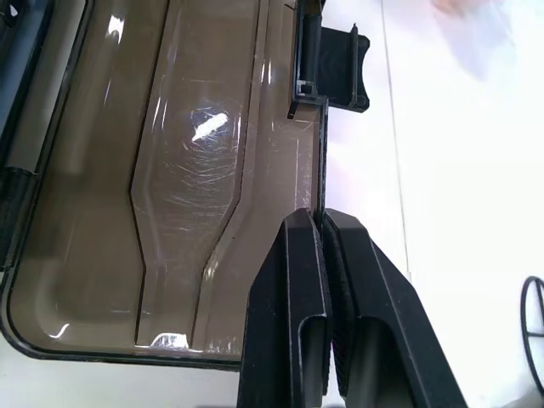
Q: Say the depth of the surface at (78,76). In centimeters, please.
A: 11.7 cm
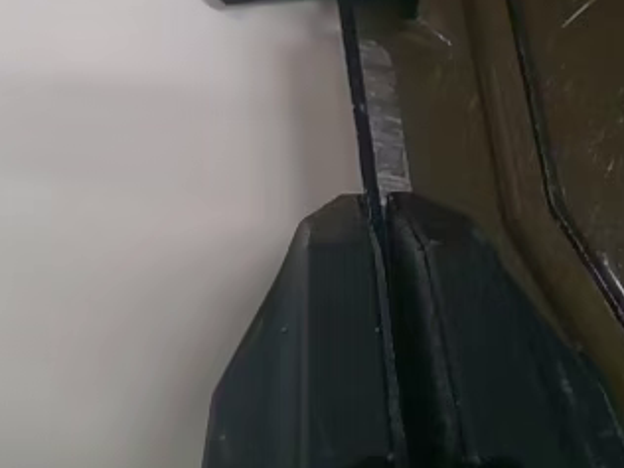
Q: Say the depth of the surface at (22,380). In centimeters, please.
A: 11.1 cm
